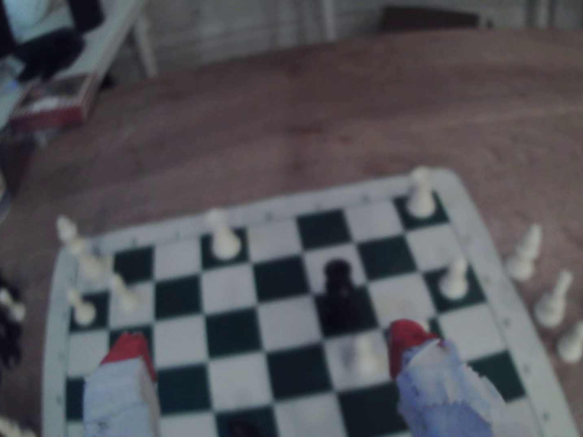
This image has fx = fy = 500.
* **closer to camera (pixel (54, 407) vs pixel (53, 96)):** pixel (54, 407)
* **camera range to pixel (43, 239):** 16.5 cm
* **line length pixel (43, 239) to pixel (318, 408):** 11.8 cm
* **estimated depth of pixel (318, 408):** 12.0 cm
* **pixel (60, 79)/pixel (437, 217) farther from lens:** pixel (60, 79)
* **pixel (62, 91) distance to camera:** 19.3 cm
